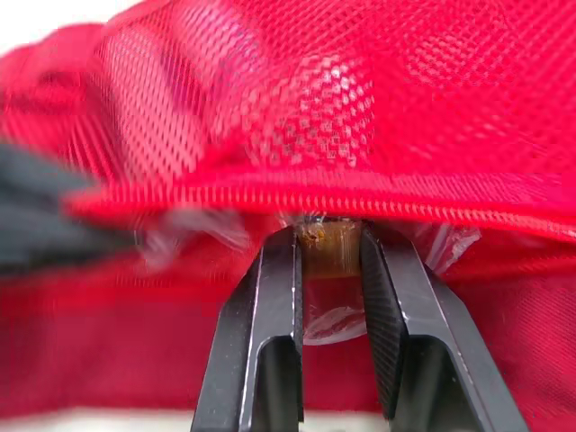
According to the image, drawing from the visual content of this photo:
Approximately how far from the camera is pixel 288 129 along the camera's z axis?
8.9cm

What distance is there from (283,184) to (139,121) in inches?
2.41

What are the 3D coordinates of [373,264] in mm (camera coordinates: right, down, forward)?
(18, 10, 75)

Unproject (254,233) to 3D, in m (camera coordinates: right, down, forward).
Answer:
(-0.011, 0.005, 0.106)

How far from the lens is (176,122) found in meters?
0.101

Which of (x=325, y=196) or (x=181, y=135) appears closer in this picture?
(x=325, y=196)

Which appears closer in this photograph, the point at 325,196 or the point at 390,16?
the point at 325,196

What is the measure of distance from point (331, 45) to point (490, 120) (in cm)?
4.8

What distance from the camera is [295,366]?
0.201 ft

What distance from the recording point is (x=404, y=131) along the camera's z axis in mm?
92

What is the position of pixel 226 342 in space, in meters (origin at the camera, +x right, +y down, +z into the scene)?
(-0.011, 0.022, 0.061)

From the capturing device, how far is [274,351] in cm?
6.1

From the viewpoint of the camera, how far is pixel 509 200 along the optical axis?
77 millimetres

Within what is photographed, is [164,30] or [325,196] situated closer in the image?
[325,196]

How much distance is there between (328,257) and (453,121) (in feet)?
0.162

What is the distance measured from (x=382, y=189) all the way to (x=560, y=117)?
0.188 feet

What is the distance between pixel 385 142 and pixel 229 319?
5.8cm

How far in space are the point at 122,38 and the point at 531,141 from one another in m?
0.134

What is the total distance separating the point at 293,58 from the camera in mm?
97

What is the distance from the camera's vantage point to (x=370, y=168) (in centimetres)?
8.8

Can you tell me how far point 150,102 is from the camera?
0.109 metres
